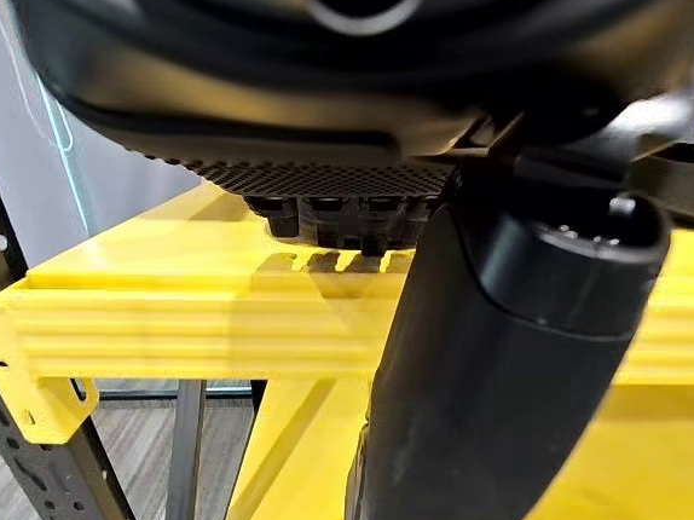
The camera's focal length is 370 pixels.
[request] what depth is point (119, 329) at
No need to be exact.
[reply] Approximately 197mm
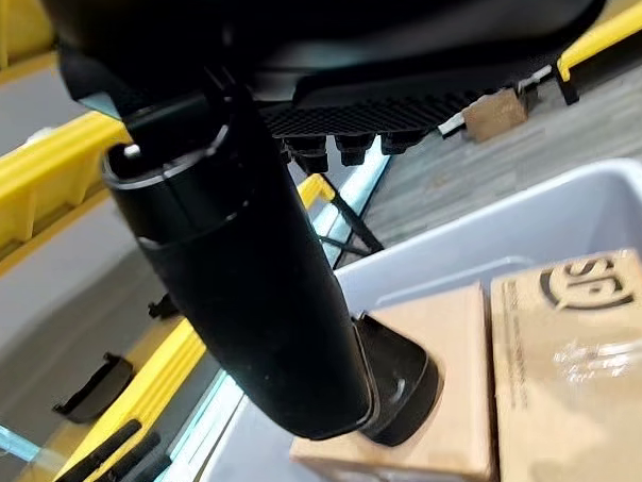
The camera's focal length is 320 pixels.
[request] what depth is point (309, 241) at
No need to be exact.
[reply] Approximately 66mm
